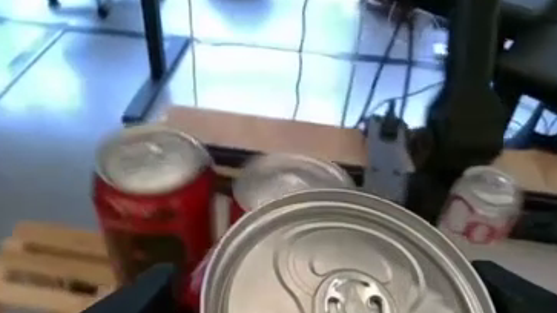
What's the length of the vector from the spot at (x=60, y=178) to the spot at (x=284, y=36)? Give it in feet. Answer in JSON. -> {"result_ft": 4.8}
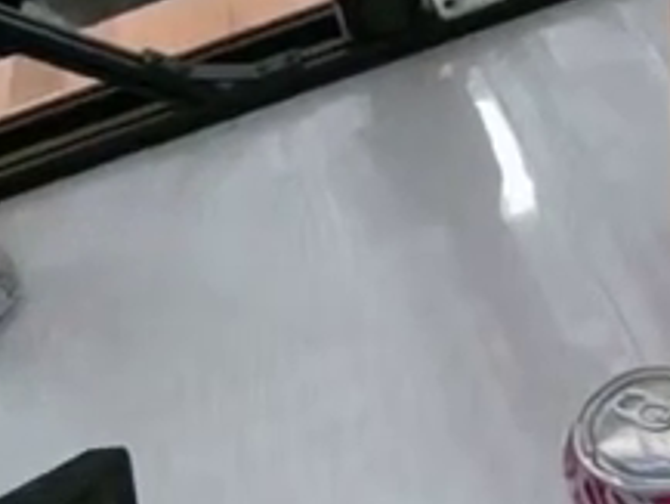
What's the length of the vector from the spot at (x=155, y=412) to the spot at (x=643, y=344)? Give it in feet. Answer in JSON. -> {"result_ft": 0.9}
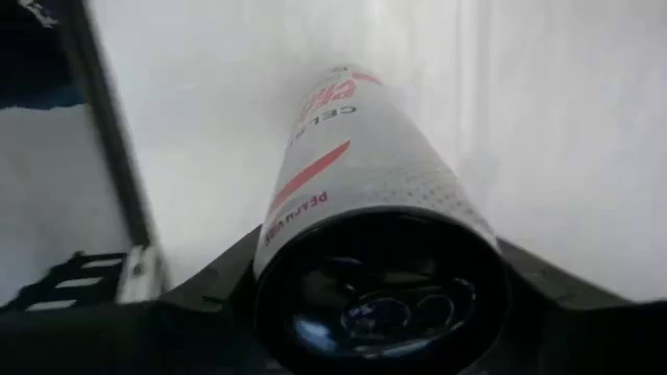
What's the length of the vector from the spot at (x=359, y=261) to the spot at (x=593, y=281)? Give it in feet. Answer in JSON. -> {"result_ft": 1.0}
